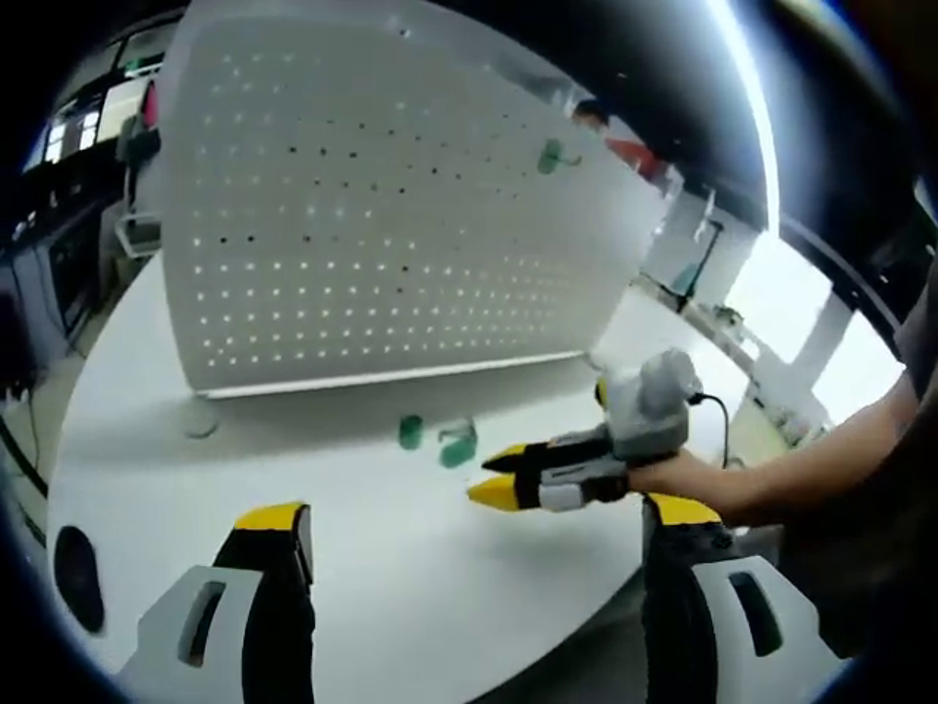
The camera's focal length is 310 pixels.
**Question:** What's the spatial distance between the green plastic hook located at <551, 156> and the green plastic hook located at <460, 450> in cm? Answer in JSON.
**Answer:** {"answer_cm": 34.9}

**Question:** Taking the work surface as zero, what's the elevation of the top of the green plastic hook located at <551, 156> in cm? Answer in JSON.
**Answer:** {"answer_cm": 33.3}

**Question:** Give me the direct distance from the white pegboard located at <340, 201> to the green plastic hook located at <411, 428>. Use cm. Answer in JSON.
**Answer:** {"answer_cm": 24.4}

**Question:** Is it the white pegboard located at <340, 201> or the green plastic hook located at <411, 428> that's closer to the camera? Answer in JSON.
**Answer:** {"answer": "white pegboard"}

